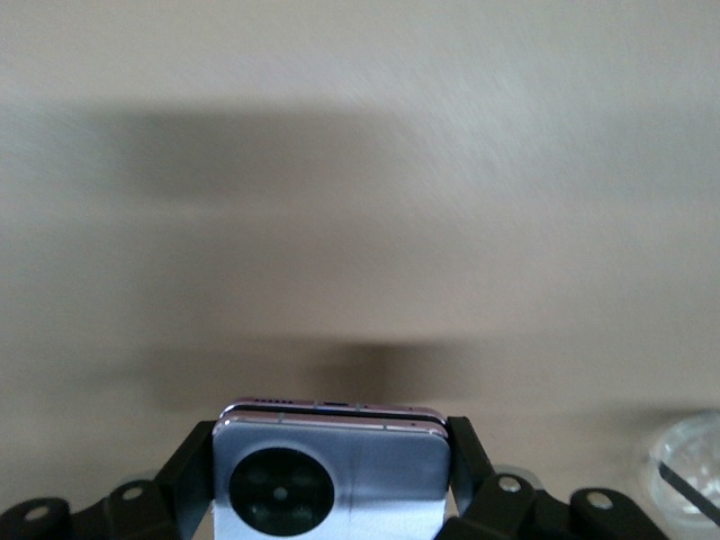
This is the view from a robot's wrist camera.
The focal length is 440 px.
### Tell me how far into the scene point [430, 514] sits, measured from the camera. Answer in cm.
12.9 cm

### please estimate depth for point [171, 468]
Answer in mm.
120 mm

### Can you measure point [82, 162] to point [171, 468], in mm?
114 mm

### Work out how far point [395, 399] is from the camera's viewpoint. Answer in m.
0.193 m

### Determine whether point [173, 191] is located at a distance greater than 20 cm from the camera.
no

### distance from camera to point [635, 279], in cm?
17.9 cm

